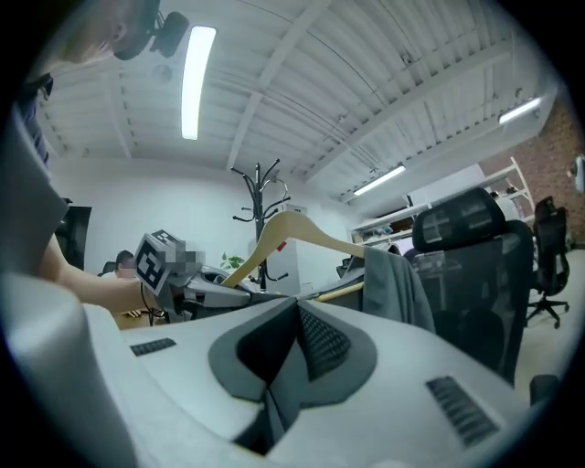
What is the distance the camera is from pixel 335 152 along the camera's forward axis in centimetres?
203.7

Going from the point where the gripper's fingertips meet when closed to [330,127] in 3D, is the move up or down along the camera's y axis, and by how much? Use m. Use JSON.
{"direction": "up", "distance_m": 1.554}

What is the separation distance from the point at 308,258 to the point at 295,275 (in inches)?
26.85

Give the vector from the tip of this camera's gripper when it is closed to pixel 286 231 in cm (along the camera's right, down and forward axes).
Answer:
(-0.7, -5.5, 12.4)

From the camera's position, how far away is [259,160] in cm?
219.7

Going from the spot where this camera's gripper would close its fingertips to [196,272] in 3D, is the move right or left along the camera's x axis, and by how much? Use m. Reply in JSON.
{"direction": "left", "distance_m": 0.152}

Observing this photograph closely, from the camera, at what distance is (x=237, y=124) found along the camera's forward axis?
1475mm

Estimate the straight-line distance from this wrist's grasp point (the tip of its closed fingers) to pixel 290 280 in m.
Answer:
1.581

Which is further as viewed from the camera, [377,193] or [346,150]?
[377,193]

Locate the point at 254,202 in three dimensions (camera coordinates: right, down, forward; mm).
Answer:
(-220, -167, 727)

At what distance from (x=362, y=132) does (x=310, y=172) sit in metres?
1.186

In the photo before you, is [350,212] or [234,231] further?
[350,212]

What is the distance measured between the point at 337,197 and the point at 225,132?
117.13 inches

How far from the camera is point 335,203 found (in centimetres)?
342.2

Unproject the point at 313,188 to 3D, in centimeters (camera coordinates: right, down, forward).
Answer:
(38.2, -93.9, 284.1)

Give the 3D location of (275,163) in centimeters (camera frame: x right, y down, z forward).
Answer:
(-11.1, -40.2, 74.1)

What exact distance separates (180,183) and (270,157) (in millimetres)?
1473

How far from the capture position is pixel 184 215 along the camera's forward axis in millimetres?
1590

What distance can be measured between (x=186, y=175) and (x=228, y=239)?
1184mm

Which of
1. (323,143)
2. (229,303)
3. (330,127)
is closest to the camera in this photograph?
(229,303)

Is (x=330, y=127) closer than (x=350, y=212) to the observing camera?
Yes

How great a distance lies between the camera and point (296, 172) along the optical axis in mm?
2612

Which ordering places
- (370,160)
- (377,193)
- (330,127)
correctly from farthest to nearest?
(377,193), (370,160), (330,127)

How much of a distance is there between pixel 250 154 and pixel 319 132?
1.129 metres

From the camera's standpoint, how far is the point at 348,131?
1.712 meters

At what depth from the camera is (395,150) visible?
6.604ft

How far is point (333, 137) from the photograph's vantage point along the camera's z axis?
6.020ft
